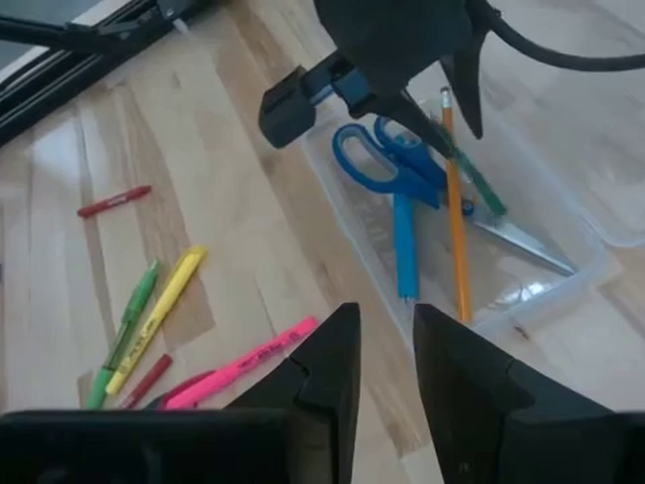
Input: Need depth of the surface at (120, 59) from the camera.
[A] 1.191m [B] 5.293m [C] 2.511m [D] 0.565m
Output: D
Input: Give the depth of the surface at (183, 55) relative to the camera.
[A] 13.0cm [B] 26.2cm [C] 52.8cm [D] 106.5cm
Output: C
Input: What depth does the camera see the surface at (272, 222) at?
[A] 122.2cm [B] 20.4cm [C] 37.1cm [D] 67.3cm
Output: C
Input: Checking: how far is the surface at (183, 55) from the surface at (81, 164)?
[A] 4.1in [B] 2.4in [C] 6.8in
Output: C
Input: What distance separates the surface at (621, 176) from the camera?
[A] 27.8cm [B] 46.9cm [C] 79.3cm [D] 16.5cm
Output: A
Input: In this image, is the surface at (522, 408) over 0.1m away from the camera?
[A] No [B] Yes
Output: A
